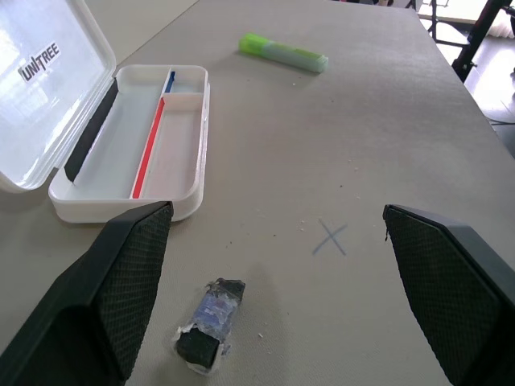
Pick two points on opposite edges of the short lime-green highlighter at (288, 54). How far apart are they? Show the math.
True size ≈ 11.4 cm
Edge pixels: (239, 41), (326, 65)
Apparent size = sqrt((326 - 239)^2 + (65 - 41)^2) = 90 px
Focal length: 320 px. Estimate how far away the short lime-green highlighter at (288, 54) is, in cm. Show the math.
Depth = focal length * true size / apparent size = 320 * 11.4 / 90 = 40.5 cm
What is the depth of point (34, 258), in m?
0.173
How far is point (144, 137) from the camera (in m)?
0.260
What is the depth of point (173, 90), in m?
0.318
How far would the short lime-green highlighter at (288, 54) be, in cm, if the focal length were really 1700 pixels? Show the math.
Depth = focal length * true size / apparent size = 1700 * 11.4 / 90 = 215.3 cm
